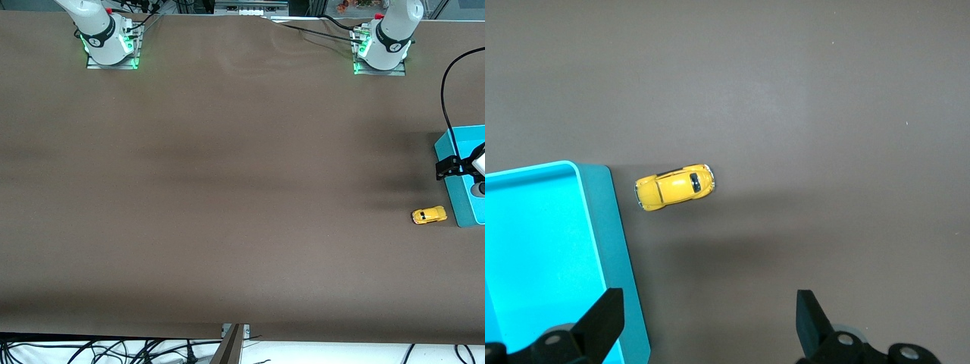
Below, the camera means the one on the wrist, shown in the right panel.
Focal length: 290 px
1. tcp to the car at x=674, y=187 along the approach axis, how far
23.2 centimeters
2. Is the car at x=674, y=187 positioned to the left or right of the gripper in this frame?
Left
